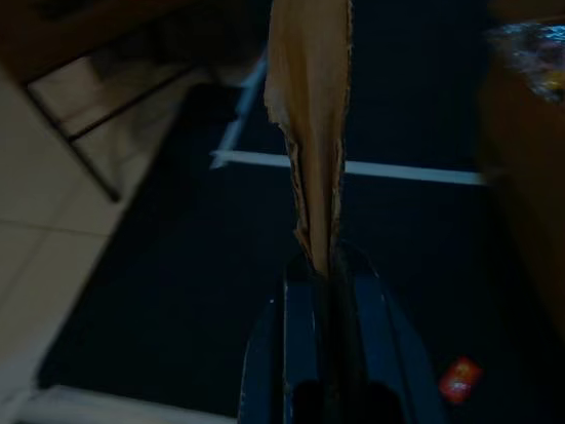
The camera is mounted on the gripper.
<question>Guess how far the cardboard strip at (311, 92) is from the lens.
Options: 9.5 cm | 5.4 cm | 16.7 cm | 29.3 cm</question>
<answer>9.5 cm</answer>
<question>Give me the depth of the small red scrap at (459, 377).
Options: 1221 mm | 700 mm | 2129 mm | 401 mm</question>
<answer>700 mm</answer>
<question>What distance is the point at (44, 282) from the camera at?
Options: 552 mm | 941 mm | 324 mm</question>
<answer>941 mm</answer>
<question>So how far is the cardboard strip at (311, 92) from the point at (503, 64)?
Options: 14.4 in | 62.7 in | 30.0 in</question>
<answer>30.0 in</answer>
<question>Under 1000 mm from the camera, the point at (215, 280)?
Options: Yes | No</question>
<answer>Yes</answer>
